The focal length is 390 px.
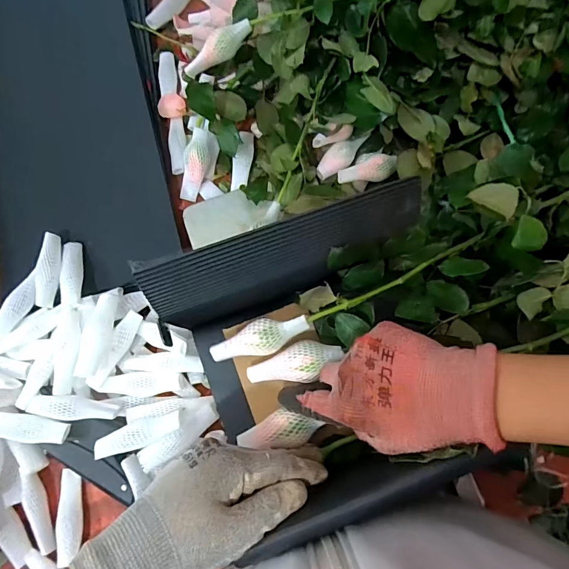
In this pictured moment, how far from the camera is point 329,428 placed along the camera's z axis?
33.9 cm

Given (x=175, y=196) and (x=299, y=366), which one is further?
(x=175, y=196)

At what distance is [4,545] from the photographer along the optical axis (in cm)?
39.3

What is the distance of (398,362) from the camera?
0.862ft

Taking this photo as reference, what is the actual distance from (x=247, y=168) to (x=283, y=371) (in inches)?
11.66

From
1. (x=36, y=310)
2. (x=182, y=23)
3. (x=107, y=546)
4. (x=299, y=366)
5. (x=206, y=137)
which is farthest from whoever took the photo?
(x=182, y=23)

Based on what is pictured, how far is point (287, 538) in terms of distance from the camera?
0.250 m

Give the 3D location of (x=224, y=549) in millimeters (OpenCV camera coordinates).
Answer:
(-36, 158, 232)

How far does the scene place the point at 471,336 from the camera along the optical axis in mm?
335

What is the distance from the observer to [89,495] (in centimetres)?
41.7

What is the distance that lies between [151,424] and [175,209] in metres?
0.254

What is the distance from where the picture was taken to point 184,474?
0.258 m

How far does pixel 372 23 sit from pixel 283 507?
19.09 inches

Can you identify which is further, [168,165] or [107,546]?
[168,165]

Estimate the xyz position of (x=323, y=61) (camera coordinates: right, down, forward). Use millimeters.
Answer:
(46, -264, 460)

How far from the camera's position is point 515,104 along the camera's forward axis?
20.23 inches

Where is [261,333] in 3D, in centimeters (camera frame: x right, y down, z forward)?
(-1.8, 3.9, 30.8)

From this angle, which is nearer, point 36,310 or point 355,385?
point 355,385

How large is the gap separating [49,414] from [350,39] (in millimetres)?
530

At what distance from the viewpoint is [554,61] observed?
1.538 feet

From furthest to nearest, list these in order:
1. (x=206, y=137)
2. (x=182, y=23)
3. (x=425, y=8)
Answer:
(x=182, y=23) > (x=206, y=137) > (x=425, y=8)

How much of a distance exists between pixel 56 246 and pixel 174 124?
22.4cm

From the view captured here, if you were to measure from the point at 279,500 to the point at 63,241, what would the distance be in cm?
39.4
